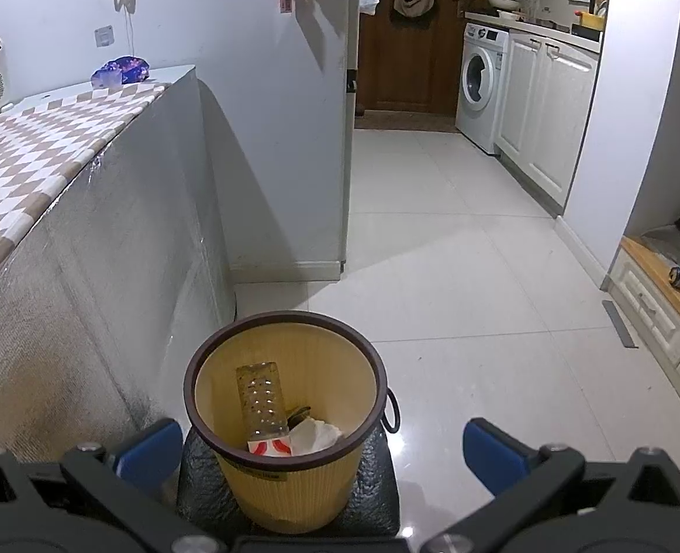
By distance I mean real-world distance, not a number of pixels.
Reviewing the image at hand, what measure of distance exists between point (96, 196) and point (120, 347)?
201 mm

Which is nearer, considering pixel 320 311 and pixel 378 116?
pixel 320 311

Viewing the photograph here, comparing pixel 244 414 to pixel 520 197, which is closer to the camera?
pixel 244 414

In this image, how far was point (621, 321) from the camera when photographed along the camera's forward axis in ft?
4.530

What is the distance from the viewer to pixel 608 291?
150.0 centimetres

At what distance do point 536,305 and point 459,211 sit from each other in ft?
2.211

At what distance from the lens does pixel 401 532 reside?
81.7 centimetres

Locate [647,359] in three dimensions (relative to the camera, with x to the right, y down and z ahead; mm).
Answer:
(1078, 262, 1226)

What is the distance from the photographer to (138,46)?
986mm

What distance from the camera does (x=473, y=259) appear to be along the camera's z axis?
65.14 inches

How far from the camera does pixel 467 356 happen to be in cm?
124.0

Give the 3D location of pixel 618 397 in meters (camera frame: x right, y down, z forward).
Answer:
(0.862, 0.349, 1.106)

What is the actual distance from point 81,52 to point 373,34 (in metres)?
2.376

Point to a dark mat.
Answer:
(376, 488)

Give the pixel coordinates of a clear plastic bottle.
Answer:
(263, 400)

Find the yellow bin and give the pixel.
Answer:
[285, 423]

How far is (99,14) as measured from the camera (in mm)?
904

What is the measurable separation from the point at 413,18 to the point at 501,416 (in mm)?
2837

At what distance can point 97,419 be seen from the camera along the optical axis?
1.426ft
